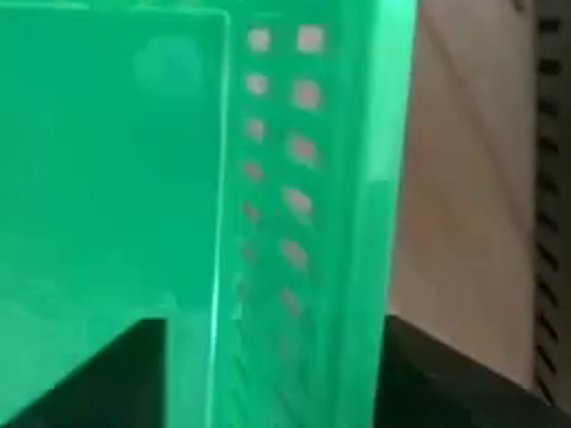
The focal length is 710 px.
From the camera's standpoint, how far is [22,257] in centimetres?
14.9

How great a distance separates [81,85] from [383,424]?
0.293 ft

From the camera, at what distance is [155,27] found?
0.139 m

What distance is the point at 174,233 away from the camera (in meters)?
0.150

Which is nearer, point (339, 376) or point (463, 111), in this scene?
point (339, 376)

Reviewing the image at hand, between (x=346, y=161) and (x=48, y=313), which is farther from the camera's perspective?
(x=48, y=313)

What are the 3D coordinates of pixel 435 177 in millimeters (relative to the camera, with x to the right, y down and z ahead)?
(30, -7, 146)

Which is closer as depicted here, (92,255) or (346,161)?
(346,161)

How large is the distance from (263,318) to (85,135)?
0.054 meters

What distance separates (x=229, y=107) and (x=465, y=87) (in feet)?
0.153

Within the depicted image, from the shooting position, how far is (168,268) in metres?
0.152

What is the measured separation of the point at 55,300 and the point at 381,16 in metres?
0.106

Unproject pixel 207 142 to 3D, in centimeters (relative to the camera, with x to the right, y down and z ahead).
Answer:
(-1.7, -1.5, 14.6)

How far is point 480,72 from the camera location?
5.61 inches

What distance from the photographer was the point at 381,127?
77 millimetres

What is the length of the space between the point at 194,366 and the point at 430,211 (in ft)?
0.203

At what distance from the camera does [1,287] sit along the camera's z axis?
0.493ft

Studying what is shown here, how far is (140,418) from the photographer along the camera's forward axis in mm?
80

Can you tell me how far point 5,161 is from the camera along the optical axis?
0.470ft

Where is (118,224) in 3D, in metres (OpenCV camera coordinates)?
(-0.036, 0.002, 0.149)
